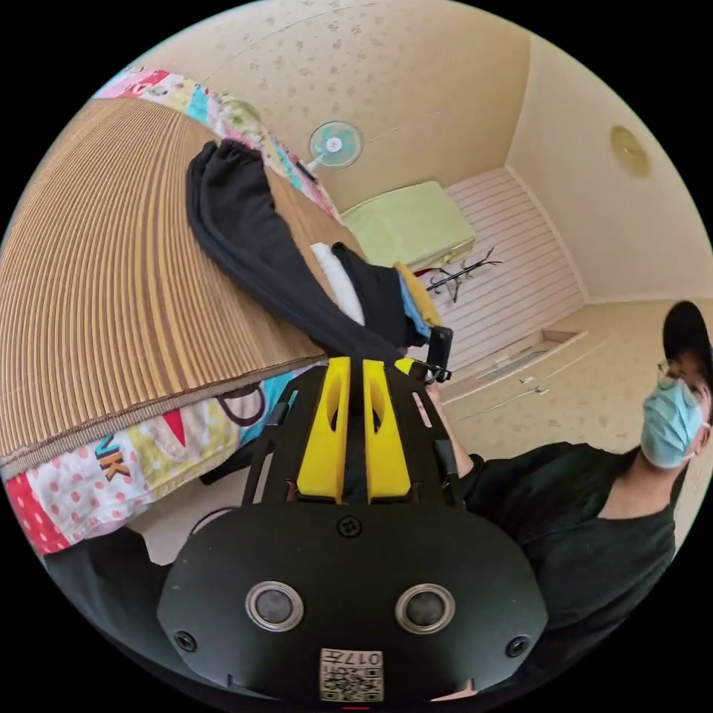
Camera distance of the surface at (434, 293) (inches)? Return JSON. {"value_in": 81.7}
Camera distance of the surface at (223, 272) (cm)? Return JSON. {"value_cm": 22.9}
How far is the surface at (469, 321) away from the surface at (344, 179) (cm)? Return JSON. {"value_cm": 186.4}
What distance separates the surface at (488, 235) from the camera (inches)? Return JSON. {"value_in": 71.5}
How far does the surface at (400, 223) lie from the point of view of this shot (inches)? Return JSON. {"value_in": 66.9}
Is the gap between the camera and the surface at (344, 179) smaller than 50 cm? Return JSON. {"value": false}
